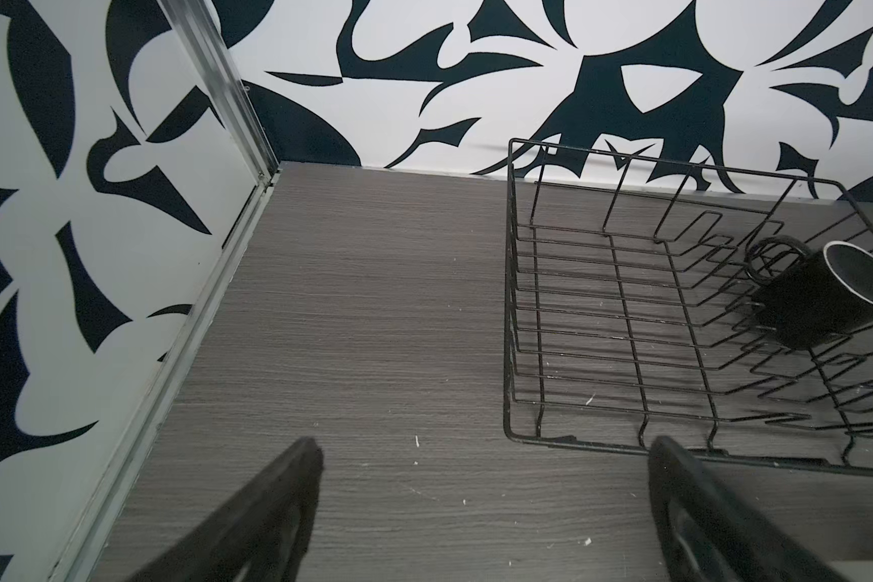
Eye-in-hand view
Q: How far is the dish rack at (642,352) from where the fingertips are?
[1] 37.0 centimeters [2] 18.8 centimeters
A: [1] 37.0 centimeters
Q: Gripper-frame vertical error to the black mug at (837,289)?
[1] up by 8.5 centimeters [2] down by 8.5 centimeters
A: [2] down by 8.5 centimeters
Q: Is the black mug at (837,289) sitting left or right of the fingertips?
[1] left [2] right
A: [2] right
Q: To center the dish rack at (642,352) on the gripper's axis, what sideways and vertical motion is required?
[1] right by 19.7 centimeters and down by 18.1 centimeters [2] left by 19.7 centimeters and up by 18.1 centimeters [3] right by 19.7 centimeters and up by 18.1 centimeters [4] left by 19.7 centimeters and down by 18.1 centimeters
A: [1] right by 19.7 centimeters and down by 18.1 centimeters
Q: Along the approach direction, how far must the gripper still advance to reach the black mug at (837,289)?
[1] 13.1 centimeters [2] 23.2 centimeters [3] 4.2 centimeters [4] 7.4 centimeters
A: [2] 23.2 centimeters
